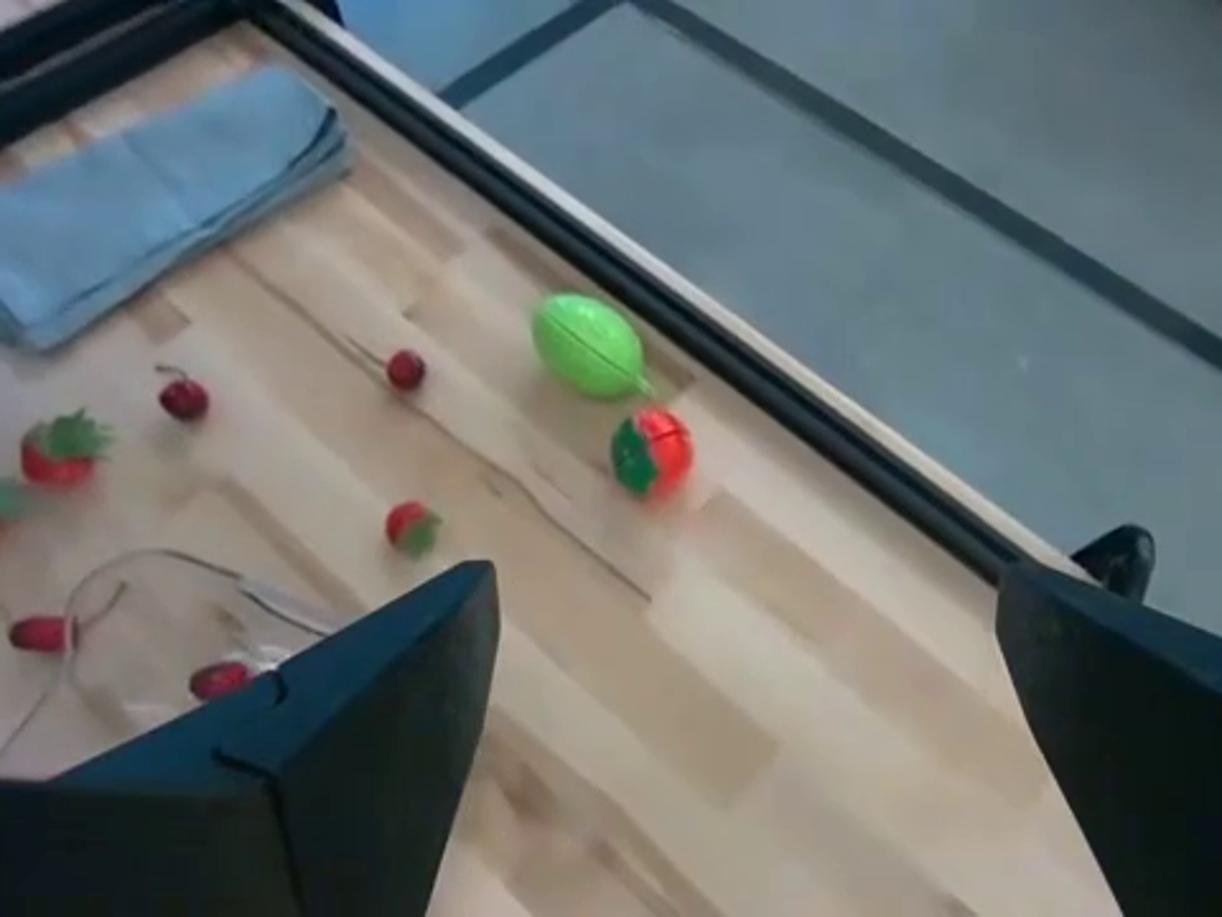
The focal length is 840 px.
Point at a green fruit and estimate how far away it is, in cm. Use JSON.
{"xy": [586, 342], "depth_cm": 45.8}
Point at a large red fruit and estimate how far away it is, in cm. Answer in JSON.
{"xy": [655, 436], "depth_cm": 43.2}
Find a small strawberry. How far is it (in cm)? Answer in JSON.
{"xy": [411, 520], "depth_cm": 42.4}
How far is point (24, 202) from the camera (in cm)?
50.8
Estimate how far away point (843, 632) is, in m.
0.435
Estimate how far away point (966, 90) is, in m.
1.894
